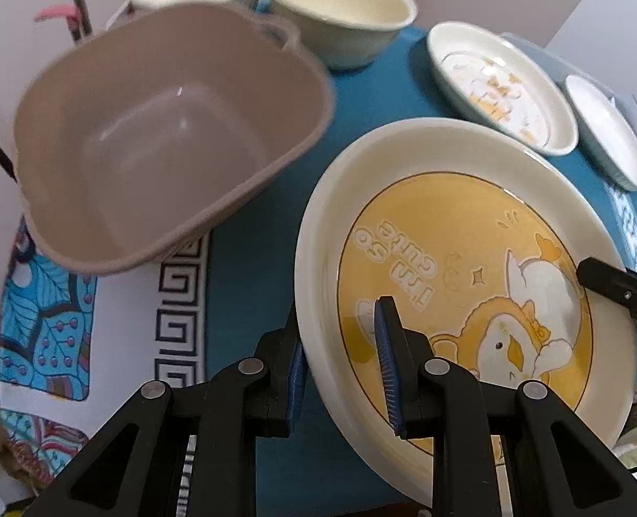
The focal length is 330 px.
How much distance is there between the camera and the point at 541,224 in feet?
0.519

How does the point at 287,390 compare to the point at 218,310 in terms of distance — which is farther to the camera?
the point at 218,310

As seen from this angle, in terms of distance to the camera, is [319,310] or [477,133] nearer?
[319,310]

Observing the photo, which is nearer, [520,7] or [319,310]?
[319,310]

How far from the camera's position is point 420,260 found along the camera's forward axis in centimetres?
14.3

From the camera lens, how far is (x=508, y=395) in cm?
6.7

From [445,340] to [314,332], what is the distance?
0.072m

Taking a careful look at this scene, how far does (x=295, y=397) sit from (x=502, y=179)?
0.158 metres

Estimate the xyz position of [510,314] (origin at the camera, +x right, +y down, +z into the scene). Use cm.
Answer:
(9.5, 3.0, 14.1)

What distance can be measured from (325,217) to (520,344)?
116 mm

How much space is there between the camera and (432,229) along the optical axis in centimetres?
14.8

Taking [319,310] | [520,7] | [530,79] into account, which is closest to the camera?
[319,310]

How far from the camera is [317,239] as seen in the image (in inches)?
4.22

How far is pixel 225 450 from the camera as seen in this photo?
0.175ft

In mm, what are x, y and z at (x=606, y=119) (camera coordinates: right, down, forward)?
(443, -204, 317)

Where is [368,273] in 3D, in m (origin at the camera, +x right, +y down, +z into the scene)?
(0.021, 0.006, 0.133)

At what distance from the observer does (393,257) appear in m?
0.139

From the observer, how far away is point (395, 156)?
138mm

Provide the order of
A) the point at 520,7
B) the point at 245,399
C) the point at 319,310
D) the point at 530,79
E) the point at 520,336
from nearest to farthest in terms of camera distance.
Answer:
the point at 245,399
the point at 319,310
the point at 520,336
the point at 530,79
the point at 520,7

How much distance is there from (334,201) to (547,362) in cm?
13.5

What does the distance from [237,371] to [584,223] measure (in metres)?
0.196

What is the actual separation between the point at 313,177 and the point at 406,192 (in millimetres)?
65

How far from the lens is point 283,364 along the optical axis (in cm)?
8.2
